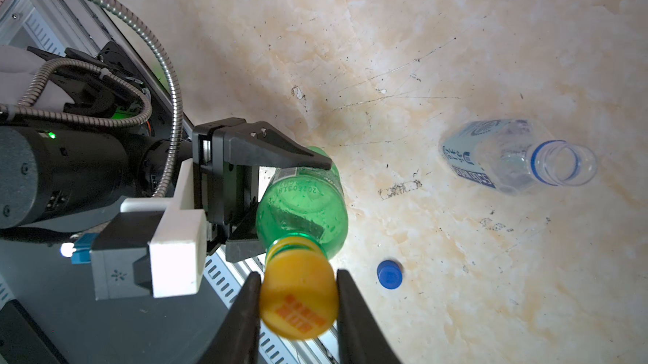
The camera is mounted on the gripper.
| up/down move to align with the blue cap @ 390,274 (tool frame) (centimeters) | down: 20.3 |
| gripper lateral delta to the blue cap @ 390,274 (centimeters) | right: 12.1 |
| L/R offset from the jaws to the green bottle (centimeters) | right: 0.1 |
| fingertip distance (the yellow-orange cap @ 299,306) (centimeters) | 1.5 |
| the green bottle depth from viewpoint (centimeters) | 14.6 |
